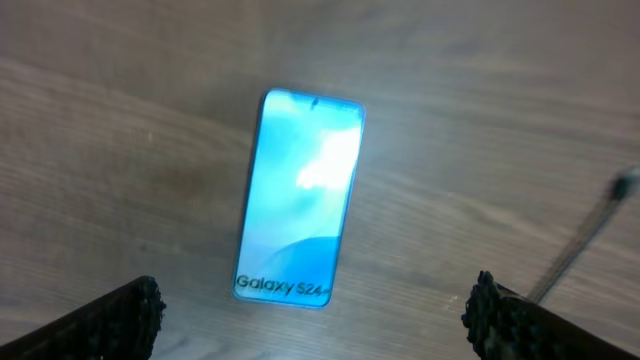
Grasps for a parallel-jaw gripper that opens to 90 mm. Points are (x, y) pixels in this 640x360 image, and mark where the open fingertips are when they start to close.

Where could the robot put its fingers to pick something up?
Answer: [[238, 191], [353, 208]]

